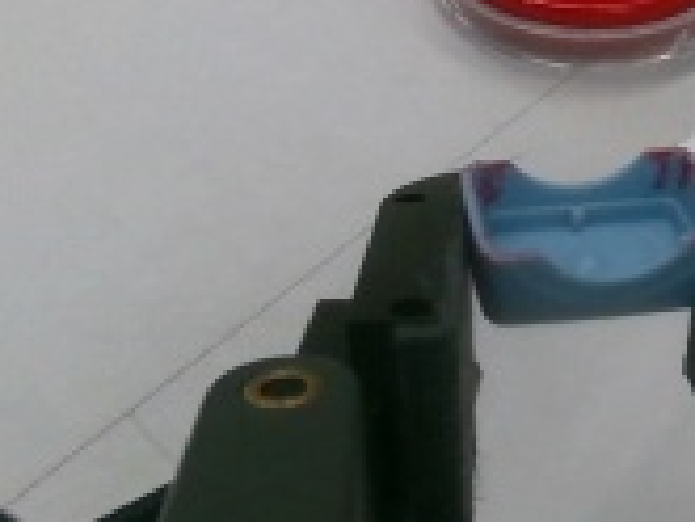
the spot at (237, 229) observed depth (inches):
8
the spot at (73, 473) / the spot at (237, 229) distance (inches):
2
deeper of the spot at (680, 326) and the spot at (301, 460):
spot at (680, 326)
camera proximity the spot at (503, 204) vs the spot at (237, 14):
spot at (503, 204)
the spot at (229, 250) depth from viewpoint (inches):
8
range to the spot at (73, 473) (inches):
7
